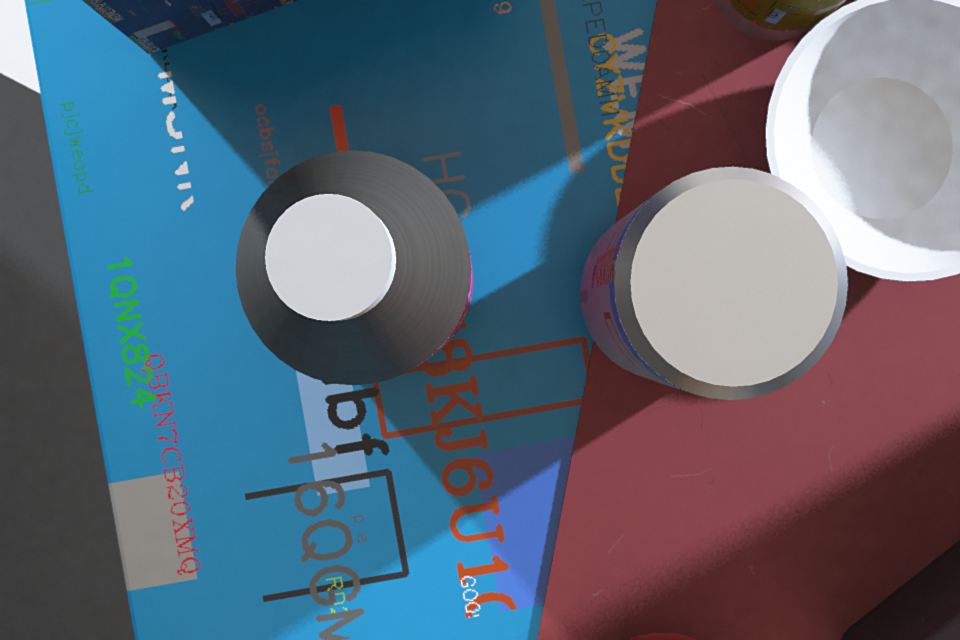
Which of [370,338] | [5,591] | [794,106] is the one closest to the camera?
[370,338]

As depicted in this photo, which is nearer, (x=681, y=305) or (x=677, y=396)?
(x=681, y=305)

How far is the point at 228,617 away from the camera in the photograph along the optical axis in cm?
45.2

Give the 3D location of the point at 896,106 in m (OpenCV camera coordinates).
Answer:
(0.158, -0.081, 0.446)

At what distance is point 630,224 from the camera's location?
332mm

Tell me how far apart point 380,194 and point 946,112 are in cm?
24.9

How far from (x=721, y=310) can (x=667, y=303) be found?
1.5cm

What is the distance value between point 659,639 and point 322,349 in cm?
18.2

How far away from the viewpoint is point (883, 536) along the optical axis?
1.476 ft

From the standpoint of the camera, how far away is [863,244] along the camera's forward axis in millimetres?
436

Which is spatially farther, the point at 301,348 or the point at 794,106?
the point at 794,106

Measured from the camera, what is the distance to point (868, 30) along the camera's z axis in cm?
43.1

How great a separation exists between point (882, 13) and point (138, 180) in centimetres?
28.4

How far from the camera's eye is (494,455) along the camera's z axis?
0.45 metres

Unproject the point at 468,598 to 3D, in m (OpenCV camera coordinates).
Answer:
(-0.004, 0.107, 0.452)

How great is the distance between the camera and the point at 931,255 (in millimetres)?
429

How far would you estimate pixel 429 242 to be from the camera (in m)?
0.31
